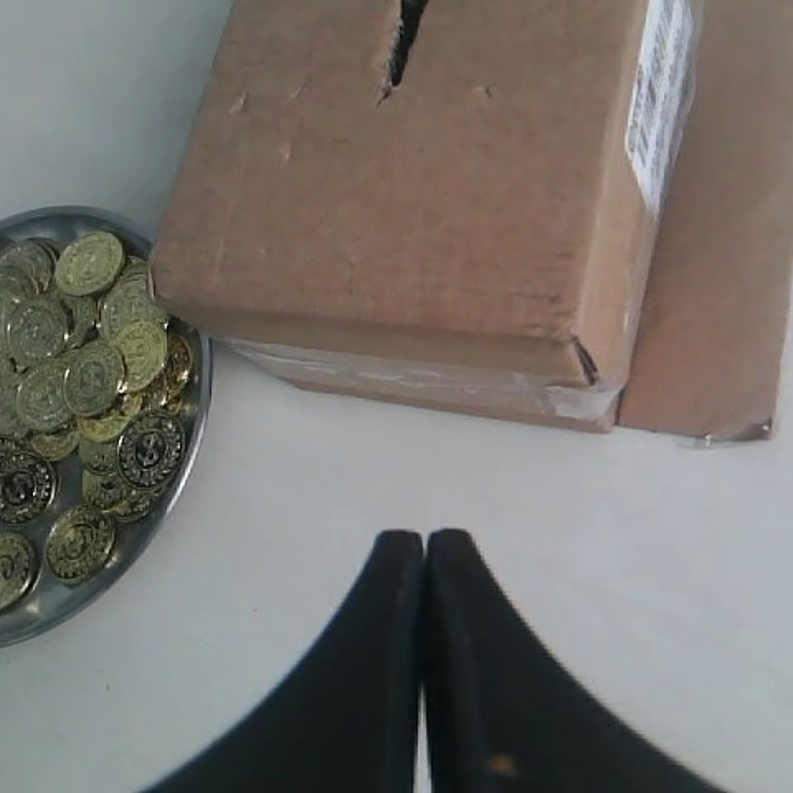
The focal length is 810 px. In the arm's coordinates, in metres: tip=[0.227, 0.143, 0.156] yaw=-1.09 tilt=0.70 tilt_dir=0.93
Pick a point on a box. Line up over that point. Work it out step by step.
Box: at (423, 182)
Spot straight below the gripper: (584, 588)
Error right in the picture ≈ -0.027 m
Error up in the picture ≈ 0.110 m
Picture right, in the arm's axes = (cos(yaw), sin(yaw)) = (cos(-1.09), sin(-1.09)) = (0.462, -0.887)
Picture up, in the arm's axes = (-sin(yaw), cos(yaw)) = (0.887, 0.462)
Move = error right × picture right + error up × picture up = -0.027 × (0.462, -0.887) + 0.110 × (0.887, 0.462) = (0.085, 0.075) m
New position = tip + move = (0.227, 0.143) + (0.085, 0.075) = (0.312, 0.218) m
Distance to move = √(0.085² + 0.075²) = 0.113 m
Lined up before the move (within 0.02 m)? 0.113 ≥ 0.02, so no
